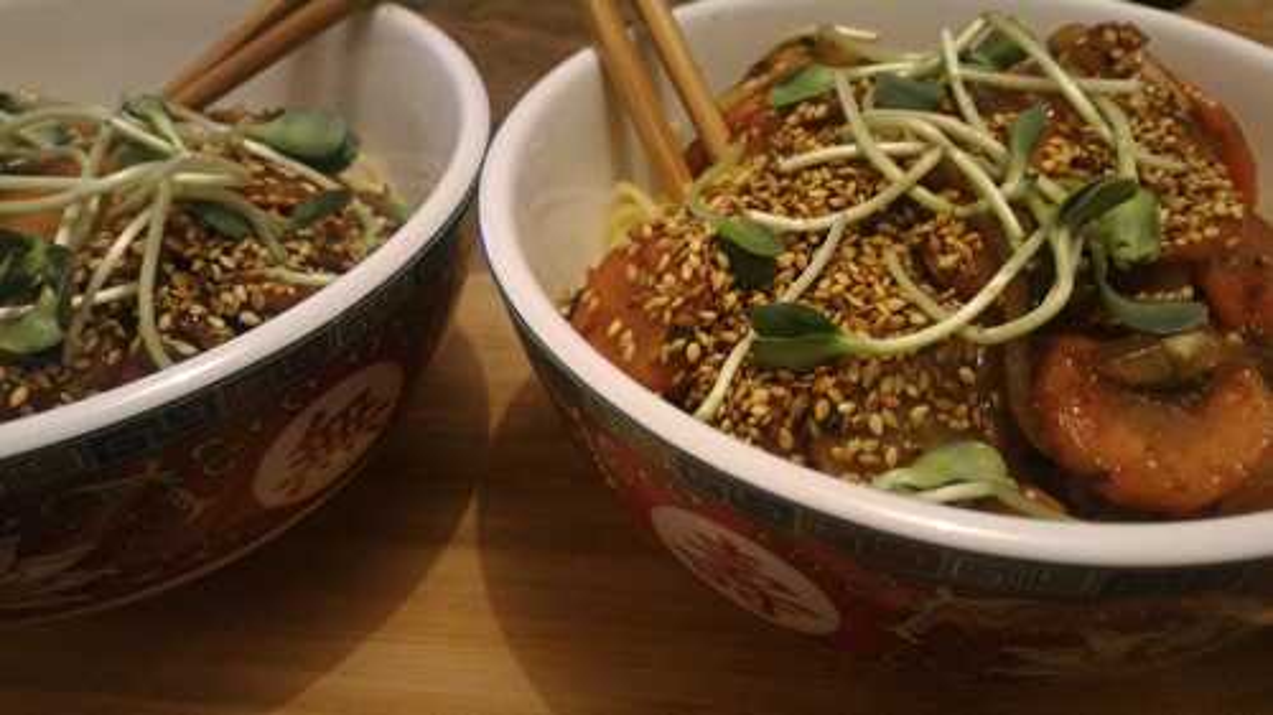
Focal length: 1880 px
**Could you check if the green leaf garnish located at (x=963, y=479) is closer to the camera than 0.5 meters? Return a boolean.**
true

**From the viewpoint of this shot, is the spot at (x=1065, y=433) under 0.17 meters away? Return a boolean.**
false

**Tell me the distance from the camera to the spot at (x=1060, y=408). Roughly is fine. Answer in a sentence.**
The estimated depth of the spot at (x=1060, y=408) from the camera is 0.36 meters.

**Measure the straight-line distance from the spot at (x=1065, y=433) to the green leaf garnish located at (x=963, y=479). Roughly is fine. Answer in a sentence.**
The direct distance between the spot at (x=1065, y=433) and the green leaf garnish located at (x=963, y=479) works out to 0.03 meters.

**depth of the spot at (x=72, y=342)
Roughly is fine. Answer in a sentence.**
The range from the camera to the spot at (x=72, y=342) is 0.40 meters.

